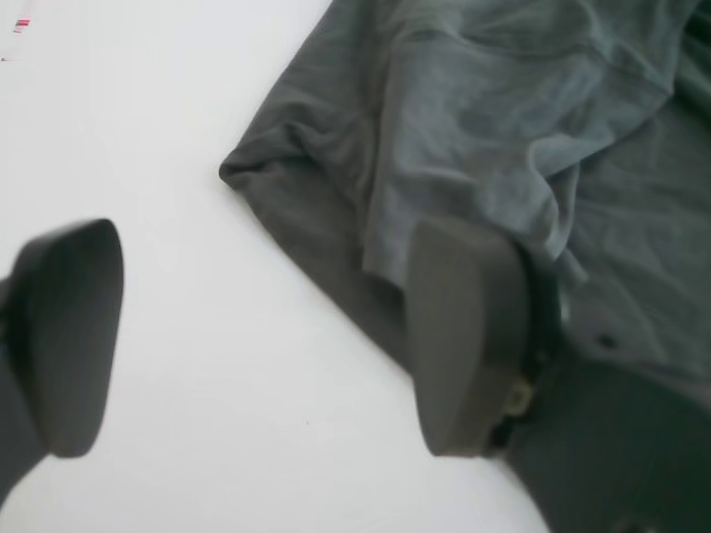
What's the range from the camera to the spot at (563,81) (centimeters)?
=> Depth: 31 cm.
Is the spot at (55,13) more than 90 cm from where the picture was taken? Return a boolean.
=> false
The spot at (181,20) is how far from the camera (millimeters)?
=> About 378 mm from the camera.
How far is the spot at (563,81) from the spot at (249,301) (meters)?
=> I get 0.20 m.
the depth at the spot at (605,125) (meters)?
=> Maybe 0.31 m.
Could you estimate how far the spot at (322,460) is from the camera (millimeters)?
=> Approximately 220 mm.
